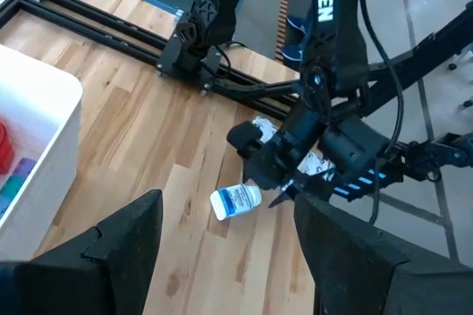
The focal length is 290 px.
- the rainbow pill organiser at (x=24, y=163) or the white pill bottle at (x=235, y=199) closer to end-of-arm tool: white pill bottle
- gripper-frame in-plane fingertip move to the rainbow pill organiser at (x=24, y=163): left: 11.5 inches and down: 4.1 inches
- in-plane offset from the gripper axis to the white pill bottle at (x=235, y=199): right: 1.5 inches and down: 7.0 inches
